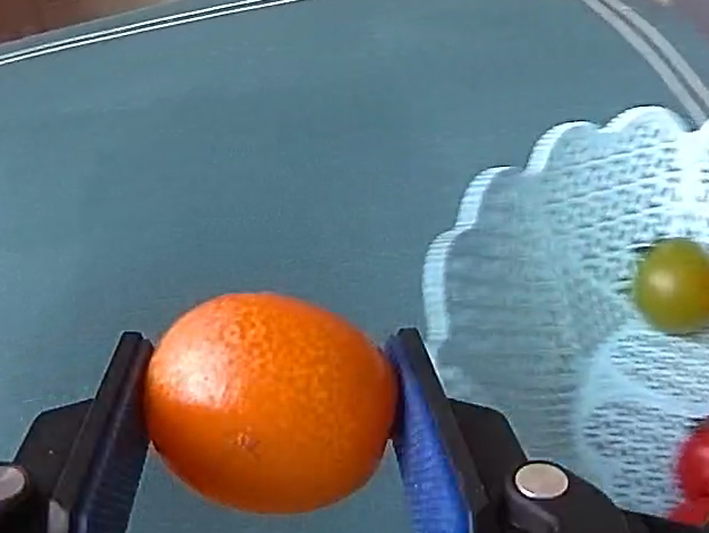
the orange located at (266, 397) breadth	37 millimeters.
Distance (the orange located at (266, 397), the light blue lattice basket located at (537, 331))	151 millimeters.
